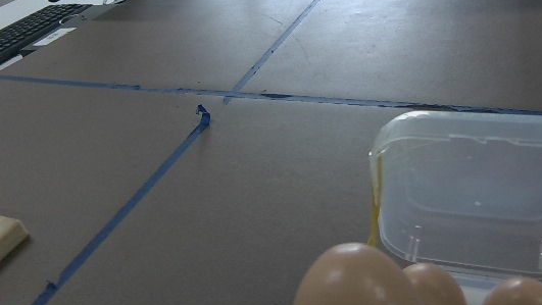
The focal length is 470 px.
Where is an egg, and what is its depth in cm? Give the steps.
Location: (354, 292)
Edge pixels: (298, 288), (413, 288)
Apparent span = 413 − 298 = 115 px
True span ≈ 3.8 cm
Distance from the camera = focal length × true span / apparent span = 470 × 3.8 / 115 = 15.5 cm
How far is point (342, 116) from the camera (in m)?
0.487
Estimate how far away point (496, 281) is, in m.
0.258
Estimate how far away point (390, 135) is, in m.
0.226
